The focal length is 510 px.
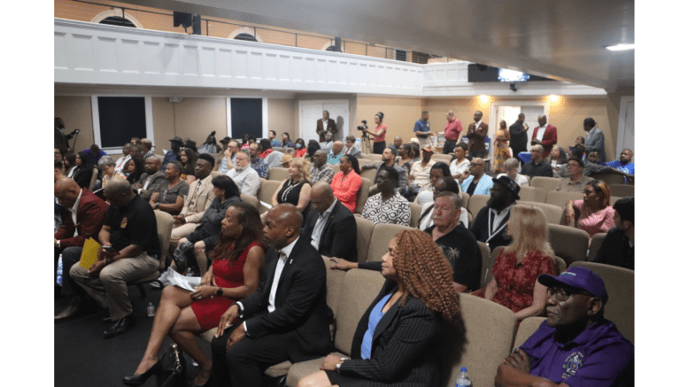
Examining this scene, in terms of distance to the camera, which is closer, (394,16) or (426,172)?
(394,16)

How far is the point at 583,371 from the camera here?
1940 millimetres

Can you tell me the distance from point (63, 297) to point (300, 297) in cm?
348

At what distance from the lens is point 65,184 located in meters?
4.47

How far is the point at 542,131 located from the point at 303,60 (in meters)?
6.62

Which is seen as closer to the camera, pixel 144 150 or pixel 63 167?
pixel 63 167

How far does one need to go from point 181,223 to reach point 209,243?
39.4 inches

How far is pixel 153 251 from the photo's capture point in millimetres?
4488

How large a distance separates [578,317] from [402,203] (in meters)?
2.91

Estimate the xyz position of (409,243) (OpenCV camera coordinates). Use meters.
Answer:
(0.32, 0.24, 2.47)

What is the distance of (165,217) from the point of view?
15.6 feet

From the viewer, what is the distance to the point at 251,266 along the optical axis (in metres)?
3.44

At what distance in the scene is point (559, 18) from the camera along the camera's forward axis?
353cm

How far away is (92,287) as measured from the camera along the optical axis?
442cm

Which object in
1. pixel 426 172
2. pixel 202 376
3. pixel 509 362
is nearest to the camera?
pixel 509 362

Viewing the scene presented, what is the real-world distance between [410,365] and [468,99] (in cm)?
1565

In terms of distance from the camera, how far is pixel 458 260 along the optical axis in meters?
3.44

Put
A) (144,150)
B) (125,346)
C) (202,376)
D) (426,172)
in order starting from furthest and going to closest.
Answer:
(144,150) > (426,172) > (125,346) > (202,376)

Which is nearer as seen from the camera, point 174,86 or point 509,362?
point 509,362

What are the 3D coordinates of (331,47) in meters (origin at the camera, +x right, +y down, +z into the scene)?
(-0.46, -5.42, 19.03)

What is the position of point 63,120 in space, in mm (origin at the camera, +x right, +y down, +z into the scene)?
(-6403, -1656, 11703)

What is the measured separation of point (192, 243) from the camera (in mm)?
5055

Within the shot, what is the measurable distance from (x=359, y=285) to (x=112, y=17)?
15.1 meters
